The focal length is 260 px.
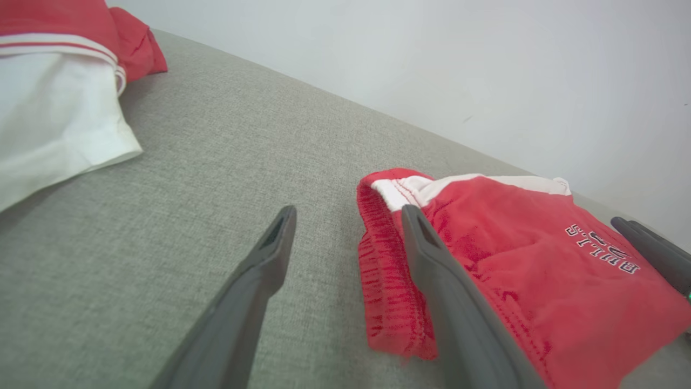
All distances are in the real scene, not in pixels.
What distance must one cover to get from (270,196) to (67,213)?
9.4cm

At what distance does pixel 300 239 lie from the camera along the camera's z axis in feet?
0.477

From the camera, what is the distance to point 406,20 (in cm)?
40.7

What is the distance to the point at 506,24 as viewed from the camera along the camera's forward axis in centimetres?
40.5

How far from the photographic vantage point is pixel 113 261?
10.7cm

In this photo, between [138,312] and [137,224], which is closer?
[138,312]

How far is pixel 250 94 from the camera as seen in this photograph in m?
0.241

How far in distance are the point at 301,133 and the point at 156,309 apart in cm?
16.1

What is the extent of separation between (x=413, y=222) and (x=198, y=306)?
0.311ft

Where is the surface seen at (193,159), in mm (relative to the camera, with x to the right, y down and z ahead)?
(-94, -29, 158)

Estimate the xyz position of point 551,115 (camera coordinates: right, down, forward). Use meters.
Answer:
(0.399, -0.179, 0.496)

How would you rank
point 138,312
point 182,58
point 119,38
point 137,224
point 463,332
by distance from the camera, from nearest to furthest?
point 463,332, point 138,312, point 137,224, point 119,38, point 182,58

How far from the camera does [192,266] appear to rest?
11.7cm

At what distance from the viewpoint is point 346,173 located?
199 millimetres

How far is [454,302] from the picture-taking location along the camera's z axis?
0.068 m

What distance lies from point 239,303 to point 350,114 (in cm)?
25.8

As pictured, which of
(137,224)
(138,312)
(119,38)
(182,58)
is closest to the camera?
(138,312)

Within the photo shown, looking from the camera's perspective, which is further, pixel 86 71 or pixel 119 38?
pixel 119 38

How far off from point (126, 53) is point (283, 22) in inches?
12.50

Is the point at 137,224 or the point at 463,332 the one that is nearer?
the point at 463,332

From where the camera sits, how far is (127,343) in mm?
93

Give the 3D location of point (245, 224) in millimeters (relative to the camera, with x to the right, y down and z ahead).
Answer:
(-55, 9, 140)

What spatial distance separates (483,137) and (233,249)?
54.7cm
